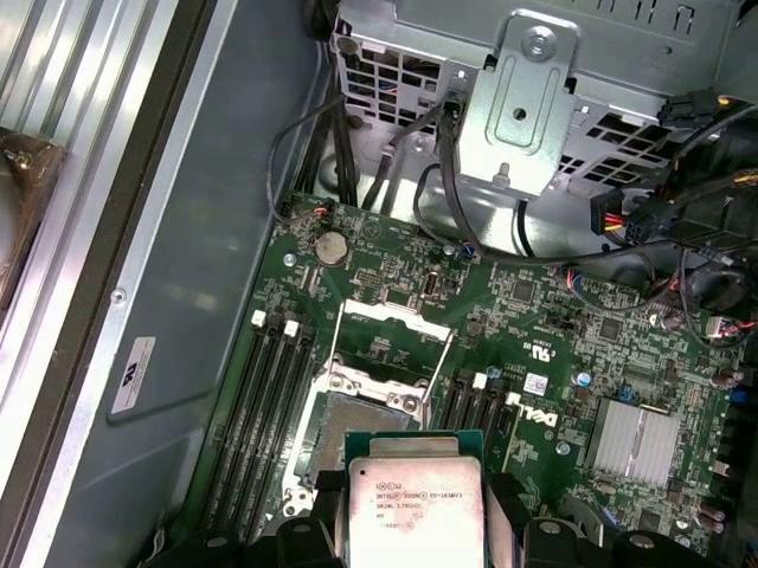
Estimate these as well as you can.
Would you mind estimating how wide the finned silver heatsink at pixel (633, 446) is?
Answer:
47 millimetres
